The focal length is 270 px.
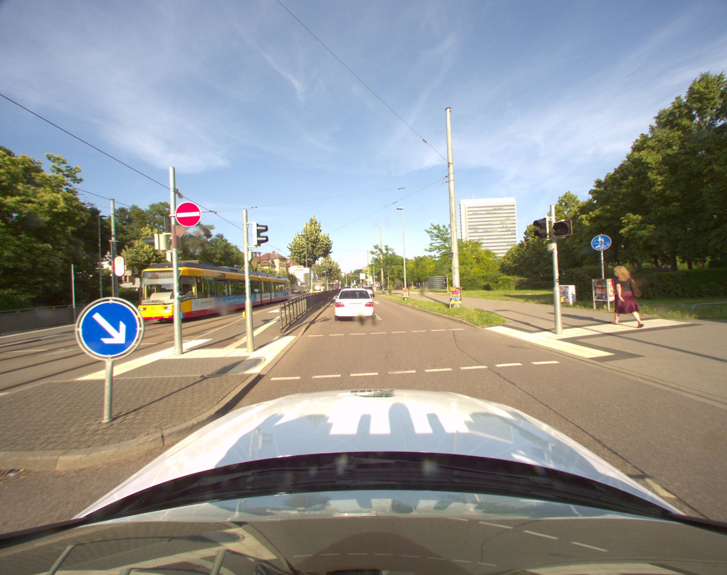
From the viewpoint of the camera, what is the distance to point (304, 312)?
14303 mm

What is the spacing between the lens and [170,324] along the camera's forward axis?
13969 millimetres

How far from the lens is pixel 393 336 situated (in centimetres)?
832

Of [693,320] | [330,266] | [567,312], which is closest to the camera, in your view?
[693,320]

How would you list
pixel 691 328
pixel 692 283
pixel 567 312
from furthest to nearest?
pixel 692 283, pixel 567 312, pixel 691 328

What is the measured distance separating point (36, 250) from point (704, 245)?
1633 inches

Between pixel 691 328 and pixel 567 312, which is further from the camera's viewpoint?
pixel 567 312

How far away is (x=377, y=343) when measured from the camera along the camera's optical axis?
7344mm

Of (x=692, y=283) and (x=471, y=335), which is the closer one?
(x=471, y=335)

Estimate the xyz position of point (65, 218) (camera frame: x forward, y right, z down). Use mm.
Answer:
(20577, -22940, -4996)

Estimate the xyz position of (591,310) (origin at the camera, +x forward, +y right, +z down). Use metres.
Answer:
(10.57, 8.66, 0.96)

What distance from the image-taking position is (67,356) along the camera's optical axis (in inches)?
276

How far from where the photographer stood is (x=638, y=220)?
17.4m

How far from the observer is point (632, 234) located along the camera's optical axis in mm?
17503

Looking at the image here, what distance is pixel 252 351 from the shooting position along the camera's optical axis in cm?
652

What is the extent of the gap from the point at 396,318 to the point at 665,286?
14205 mm

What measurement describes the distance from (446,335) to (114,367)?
26.0ft

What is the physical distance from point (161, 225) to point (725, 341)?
163 ft

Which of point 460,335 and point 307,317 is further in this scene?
point 307,317

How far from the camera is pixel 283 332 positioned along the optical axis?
9137 millimetres

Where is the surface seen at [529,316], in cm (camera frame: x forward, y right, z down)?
(1045, 618, 117)

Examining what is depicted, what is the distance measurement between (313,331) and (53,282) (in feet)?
79.6

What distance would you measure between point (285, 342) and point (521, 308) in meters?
10.9
